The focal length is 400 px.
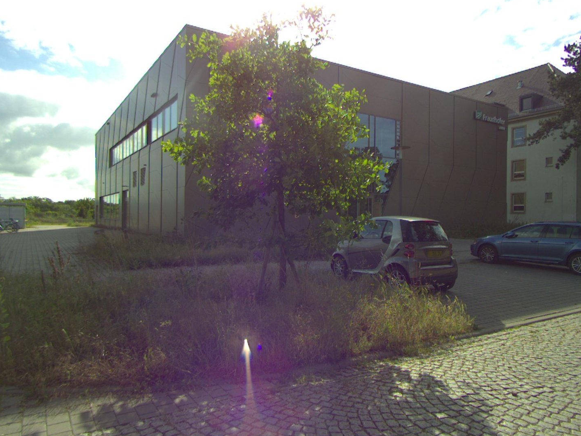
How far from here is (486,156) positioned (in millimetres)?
32817

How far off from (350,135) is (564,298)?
554 centimetres

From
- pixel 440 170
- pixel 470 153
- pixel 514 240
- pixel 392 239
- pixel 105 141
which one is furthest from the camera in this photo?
pixel 105 141

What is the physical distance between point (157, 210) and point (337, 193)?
666 inches

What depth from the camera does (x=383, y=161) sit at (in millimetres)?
6640

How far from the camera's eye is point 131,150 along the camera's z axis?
27.7m

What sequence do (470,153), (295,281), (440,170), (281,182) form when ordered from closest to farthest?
(281,182), (295,281), (440,170), (470,153)

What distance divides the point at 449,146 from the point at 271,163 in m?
27.7

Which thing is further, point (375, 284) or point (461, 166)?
point (461, 166)

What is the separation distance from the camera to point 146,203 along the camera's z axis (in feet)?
79.1

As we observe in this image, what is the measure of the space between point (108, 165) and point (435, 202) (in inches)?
1090

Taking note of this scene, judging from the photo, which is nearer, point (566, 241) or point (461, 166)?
point (566, 241)

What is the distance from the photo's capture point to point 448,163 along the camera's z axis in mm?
30250

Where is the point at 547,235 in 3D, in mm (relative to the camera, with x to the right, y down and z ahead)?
(7835, 517, 12916)

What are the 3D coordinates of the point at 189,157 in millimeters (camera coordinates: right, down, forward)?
(-1807, -1042, 7041)

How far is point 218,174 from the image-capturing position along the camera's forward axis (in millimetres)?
6708

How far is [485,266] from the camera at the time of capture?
1240cm

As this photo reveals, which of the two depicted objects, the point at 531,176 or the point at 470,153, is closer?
the point at 470,153

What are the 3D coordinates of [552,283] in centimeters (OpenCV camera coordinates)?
(619, 149, 1003)

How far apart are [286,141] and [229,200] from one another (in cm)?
171

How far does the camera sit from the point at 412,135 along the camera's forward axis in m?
27.9

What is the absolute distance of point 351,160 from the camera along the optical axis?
643 centimetres

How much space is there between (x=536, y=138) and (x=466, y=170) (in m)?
17.7
